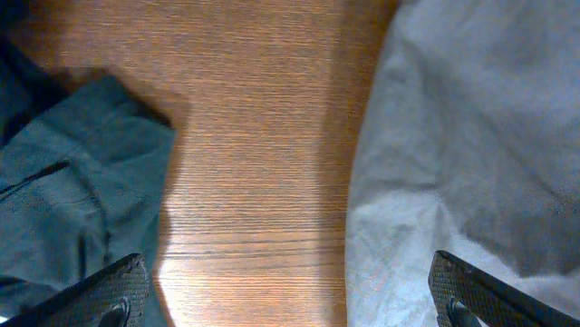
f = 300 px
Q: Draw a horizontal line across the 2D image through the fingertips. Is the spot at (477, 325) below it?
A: Yes.
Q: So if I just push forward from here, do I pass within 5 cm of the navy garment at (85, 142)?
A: No
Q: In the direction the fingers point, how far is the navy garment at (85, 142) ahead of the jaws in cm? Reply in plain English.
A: 6.9 cm.
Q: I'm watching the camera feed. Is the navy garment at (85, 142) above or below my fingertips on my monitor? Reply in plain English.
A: The navy garment at (85, 142) appears above the fingertips in the shot.
